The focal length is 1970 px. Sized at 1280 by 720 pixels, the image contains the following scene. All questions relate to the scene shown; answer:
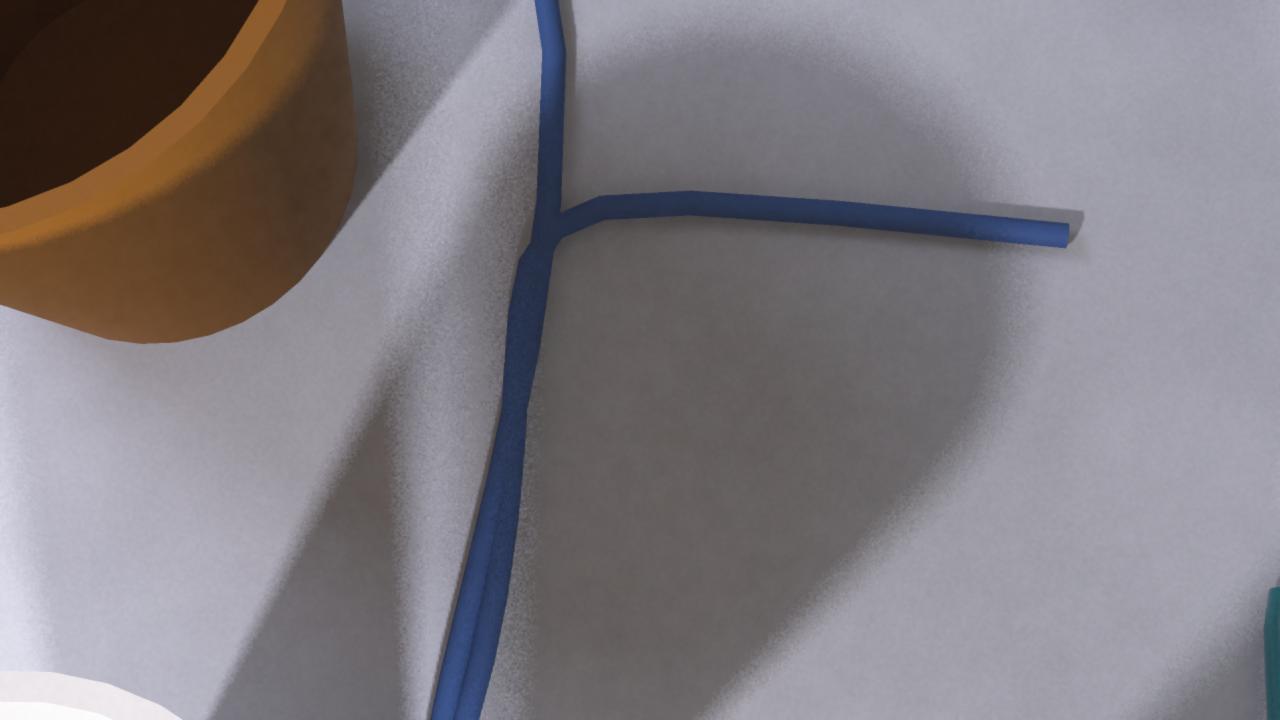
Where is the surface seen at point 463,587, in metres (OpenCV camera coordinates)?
(-0.027, 0.034, 0.298)

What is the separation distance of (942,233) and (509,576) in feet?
0.281

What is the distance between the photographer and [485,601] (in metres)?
0.297

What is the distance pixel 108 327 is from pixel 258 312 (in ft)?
0.093

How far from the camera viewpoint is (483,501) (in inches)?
11.85

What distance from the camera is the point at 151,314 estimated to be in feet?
0.933

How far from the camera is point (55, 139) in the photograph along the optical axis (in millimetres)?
318

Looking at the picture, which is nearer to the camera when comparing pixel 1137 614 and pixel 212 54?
pixel 1137 614

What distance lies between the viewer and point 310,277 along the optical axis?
0.315 metres

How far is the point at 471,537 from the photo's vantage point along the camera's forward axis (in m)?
0.303

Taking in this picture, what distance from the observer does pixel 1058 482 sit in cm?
30.1

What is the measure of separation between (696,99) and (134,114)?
0.091m

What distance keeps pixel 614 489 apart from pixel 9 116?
116 mm

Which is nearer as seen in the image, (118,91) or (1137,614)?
(1137,614)

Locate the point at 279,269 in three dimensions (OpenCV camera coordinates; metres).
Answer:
(-0.055, -0.014, 0.299)

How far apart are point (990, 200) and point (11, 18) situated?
0.521 feet

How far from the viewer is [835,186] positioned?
0.314 meters

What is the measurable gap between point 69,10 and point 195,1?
2.1 centimetres

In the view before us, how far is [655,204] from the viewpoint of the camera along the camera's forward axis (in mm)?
311

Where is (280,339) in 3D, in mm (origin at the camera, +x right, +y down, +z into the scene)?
(-57, -3, 312)
